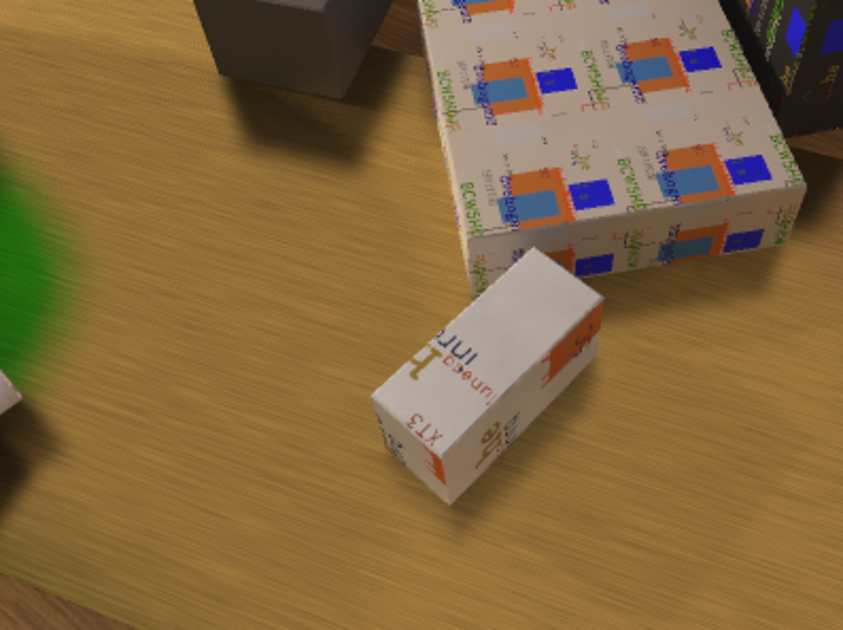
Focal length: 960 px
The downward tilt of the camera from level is 58°.
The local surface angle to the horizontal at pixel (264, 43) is 90°.
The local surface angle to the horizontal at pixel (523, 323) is 0°.
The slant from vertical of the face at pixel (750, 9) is 0°.
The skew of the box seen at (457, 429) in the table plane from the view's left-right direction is 45°.
